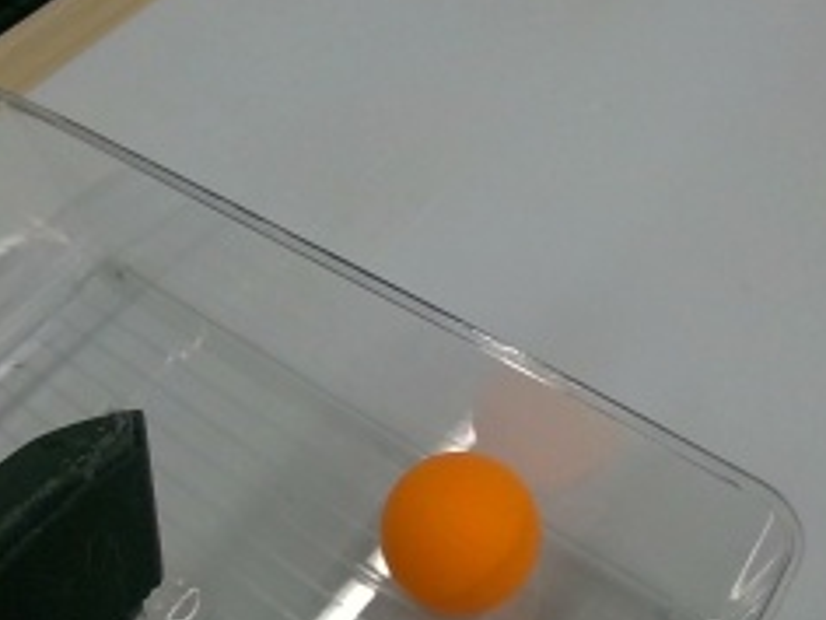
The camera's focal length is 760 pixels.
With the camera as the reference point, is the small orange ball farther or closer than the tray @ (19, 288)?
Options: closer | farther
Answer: closer
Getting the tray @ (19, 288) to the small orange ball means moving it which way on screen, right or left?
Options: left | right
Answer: right
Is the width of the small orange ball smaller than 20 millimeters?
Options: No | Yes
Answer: No
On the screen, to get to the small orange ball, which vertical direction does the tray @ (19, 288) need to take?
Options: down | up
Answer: down
